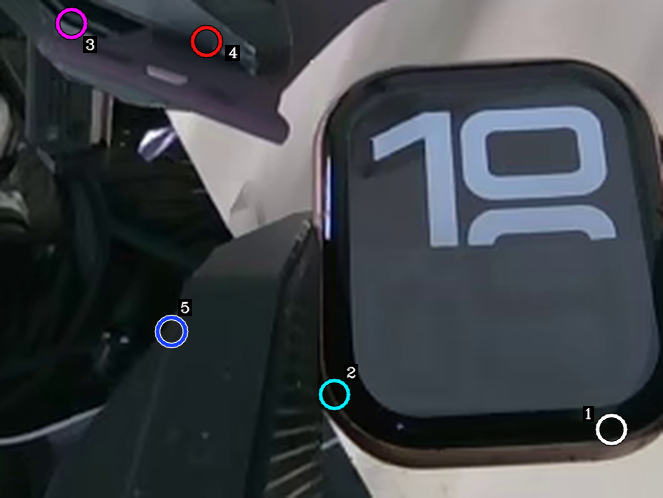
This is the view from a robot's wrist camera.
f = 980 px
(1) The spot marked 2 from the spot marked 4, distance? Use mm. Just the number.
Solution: 47
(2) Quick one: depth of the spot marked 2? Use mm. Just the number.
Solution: 92
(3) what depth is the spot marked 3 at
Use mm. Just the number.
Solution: 128
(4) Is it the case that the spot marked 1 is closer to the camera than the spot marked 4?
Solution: Yes.
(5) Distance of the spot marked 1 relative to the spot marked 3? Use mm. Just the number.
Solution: 85
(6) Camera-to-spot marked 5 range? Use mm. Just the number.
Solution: 79
